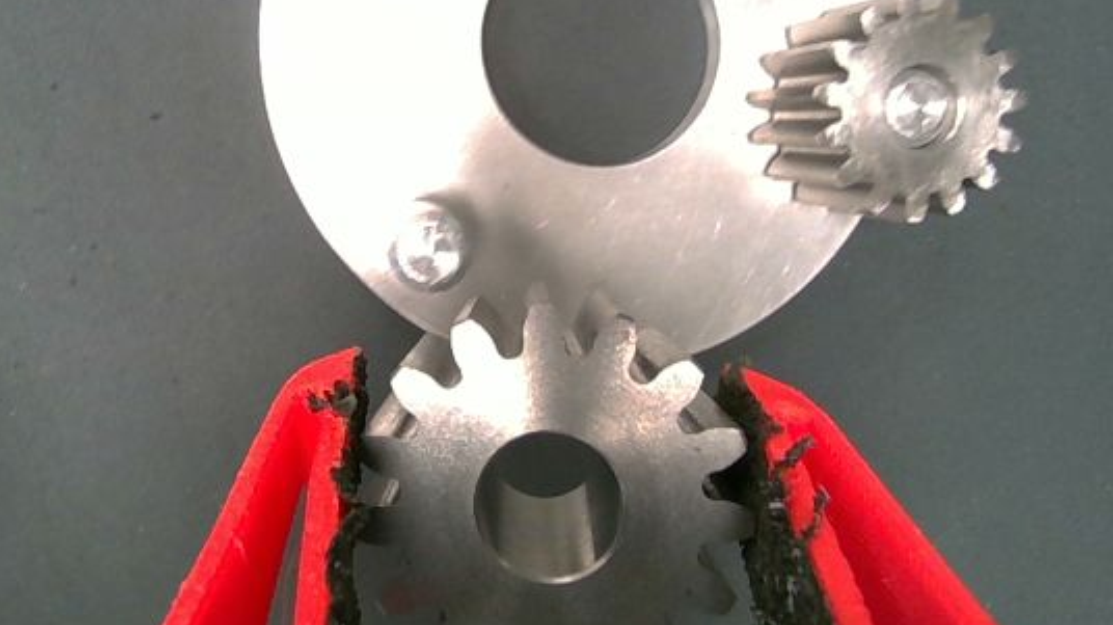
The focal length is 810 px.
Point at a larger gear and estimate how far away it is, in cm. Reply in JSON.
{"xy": [553, 513], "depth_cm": 9.2}
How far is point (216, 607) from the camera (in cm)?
6.4
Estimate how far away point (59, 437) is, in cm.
16.7
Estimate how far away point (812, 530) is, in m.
0.072
